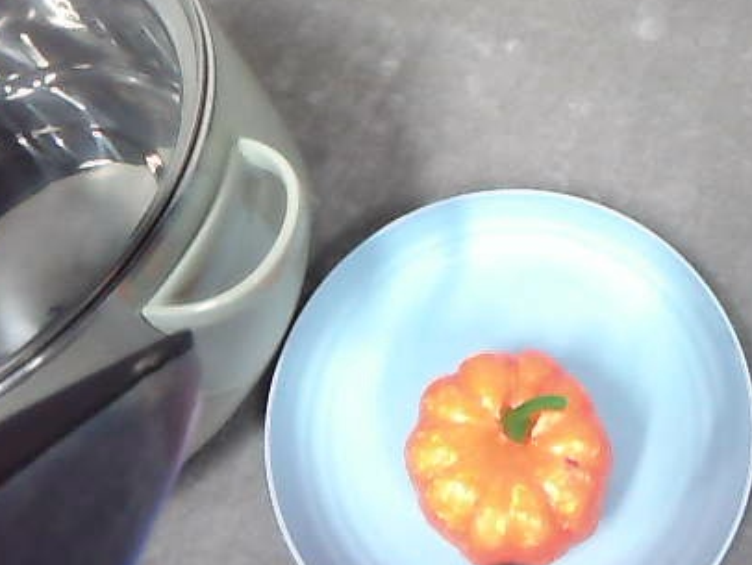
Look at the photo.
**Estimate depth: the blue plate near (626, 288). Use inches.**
Looks like 15.0 inches.

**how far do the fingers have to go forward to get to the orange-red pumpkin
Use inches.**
About 5.0 inches.

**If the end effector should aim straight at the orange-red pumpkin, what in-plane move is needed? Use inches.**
0.2 inches right and 5.0 inches down, then it's aligned.

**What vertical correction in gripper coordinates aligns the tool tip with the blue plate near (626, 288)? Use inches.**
The TCP, moving up or down in the tool frame to center on the blue plate near (626, 288), needs to go 4.2 inches down.

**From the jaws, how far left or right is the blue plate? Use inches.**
Close to 2.4 inches right.

